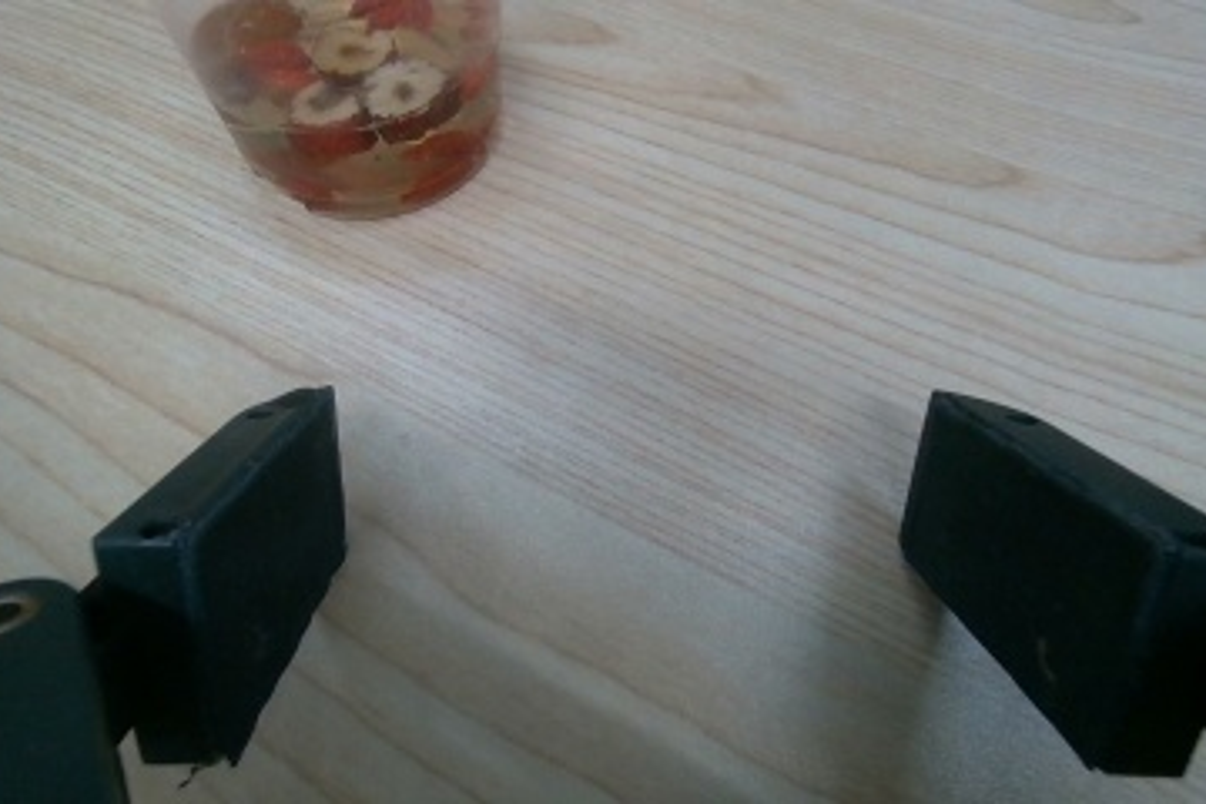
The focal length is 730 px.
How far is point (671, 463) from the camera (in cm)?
10.7
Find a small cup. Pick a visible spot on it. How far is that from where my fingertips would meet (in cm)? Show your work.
Where the fingertips would meet: at (609, 444), depth ≈ 11.2 cm
Small cup: at (350, 88), depth ≈ 10.6 cm
Ahead = object depth - fingertip depth = 10.6 - 11.2 = -0.6 cm
Right of the fingertips ≈ -3.8 cm
Down from the fingertips ≈ -5.2 cm
Distance = sqrt(ahead^2 + right^2 + down^2) = sqrt((-0.6)^2 + (-3.8)^2 + (-5.2)^2) = 6.5 cm
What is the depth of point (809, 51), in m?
0.149
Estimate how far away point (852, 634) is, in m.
0.096
